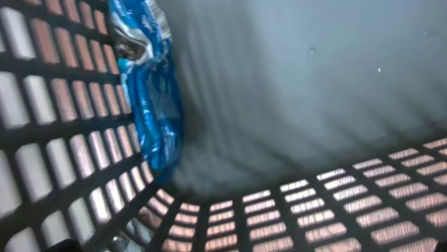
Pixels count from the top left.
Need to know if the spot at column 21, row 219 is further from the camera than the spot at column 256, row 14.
No.
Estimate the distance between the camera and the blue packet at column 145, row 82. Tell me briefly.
It's about 0.28m away.
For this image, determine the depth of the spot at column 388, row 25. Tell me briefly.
Estimated at 0.31m.
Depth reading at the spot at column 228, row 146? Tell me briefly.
Estimated at 0.32m.
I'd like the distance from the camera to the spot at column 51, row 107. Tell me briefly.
Somewhere near 0.19m.
